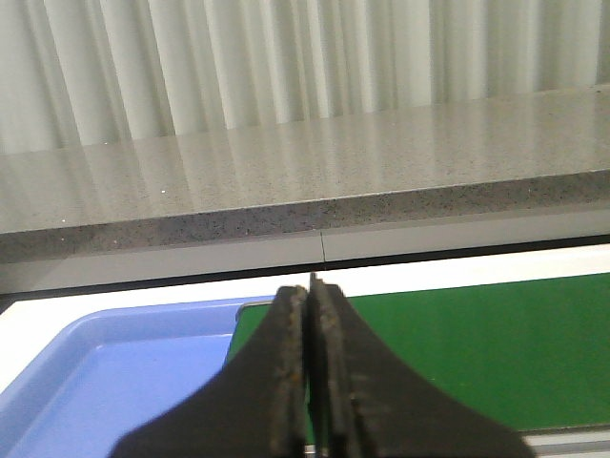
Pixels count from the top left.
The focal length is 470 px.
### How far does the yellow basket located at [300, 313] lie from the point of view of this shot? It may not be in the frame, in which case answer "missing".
missing

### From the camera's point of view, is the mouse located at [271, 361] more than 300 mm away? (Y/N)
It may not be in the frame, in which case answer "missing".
missing

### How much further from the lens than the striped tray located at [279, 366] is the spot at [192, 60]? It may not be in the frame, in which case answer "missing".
missing

### Work out how far the spot at [181, 45] is from the camera's viewpoint.
I'd say 1039 mm.

